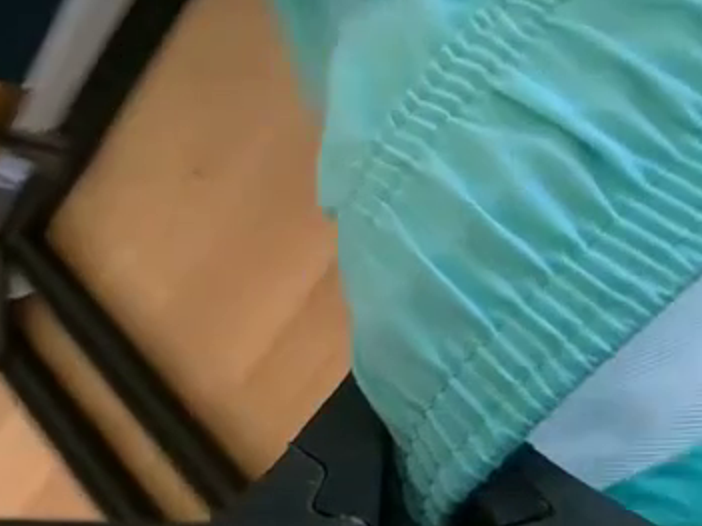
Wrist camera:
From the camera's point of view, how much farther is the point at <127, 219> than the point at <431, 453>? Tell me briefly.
The point at <127, 219> is farther from the camera than the point at <431, 453> by 28.4cm.
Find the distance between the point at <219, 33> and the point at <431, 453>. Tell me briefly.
The point at <219, 33> and the point at <431, 453> sit about 31.5cm from each other.
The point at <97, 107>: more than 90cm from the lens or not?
nope
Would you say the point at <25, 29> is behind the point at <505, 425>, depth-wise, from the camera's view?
yep
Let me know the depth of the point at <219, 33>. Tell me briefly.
The point at <219, 33> is at a depth of 34.6cm.
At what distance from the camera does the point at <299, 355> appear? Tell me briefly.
Along the camera's viewing axis, the point at <299, 355> is 31.8cm out.
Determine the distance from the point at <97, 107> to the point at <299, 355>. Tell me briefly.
The direct distance between the point at <97, 107> and the point at <299, 355> works out to 18.5cm.
